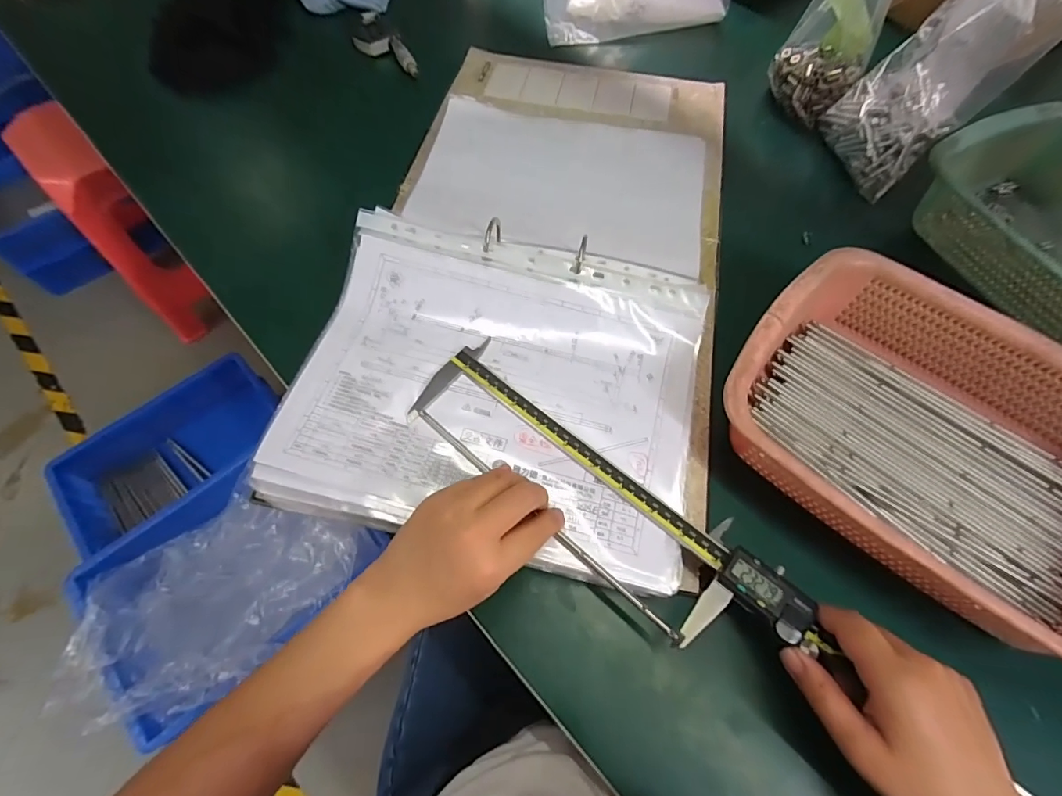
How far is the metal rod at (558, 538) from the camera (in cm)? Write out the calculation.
Opposite edges: (418, 411), (678, 641)
Actual span: about 24.3 cm
Span in the image = sqrt((678 - 418)^2 + (641 - 411)^2) = 347 px
Focal length: about 470 px
Distance = focal length * actual span / span in the image = 470 * 24.3 / 347 = 32.9 cm
